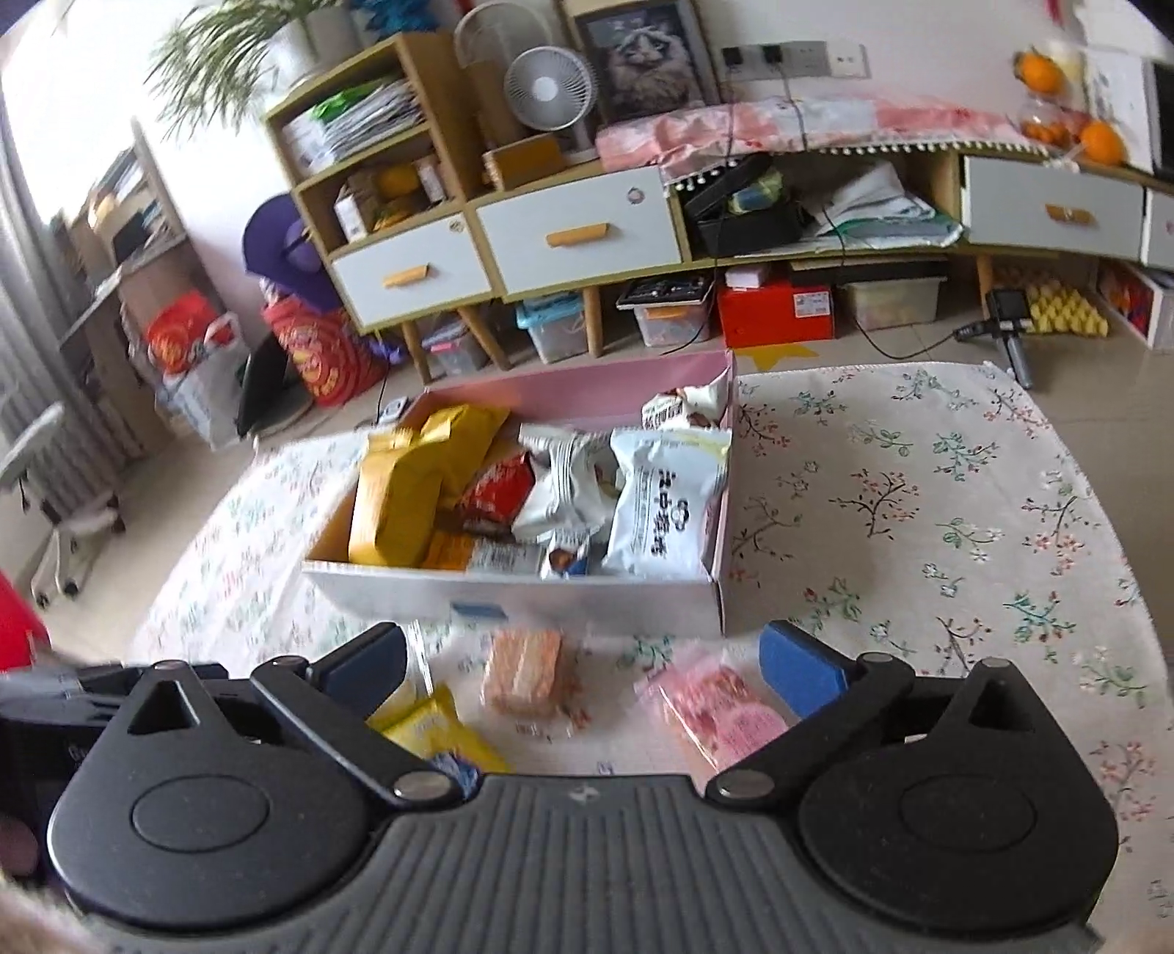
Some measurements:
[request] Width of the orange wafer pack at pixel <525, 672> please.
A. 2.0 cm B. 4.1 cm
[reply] B. 4.1 cm
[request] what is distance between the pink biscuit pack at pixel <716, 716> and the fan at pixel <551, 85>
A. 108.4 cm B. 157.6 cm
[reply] A. 108.4 cm
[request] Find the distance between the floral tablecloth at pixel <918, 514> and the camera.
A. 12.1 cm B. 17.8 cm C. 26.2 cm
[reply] C. 26.2 cm
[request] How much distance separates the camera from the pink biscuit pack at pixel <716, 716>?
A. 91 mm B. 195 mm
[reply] B. 195 mm
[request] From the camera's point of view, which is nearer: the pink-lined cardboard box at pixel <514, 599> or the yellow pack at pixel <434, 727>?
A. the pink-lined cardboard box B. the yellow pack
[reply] B. the yellow pack
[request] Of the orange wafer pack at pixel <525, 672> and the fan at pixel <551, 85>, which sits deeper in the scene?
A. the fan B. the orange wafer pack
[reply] A. the fan
